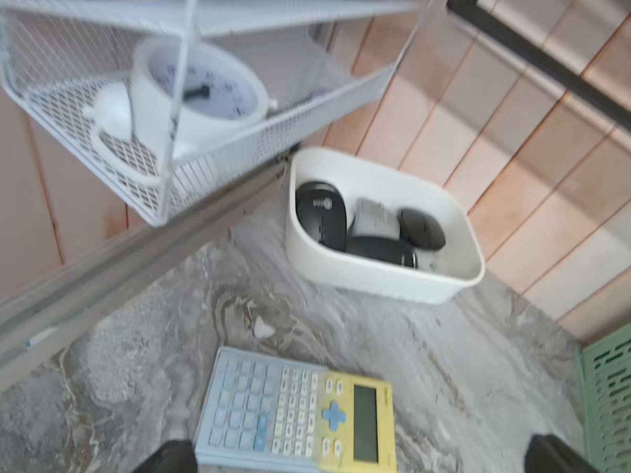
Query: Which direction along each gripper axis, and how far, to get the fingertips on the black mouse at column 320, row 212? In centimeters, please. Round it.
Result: left 4 centimetres, down 5 centimetres, forward 29 centimetres
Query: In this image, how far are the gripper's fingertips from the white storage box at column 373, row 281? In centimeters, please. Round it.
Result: roughly 29 centimetres
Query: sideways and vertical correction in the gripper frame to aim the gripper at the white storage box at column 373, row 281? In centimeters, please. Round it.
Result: right 1 centimetre; down 12 centimetres
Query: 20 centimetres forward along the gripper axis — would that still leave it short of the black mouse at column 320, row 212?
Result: yes
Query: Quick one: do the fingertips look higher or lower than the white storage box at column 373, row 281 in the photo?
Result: lower
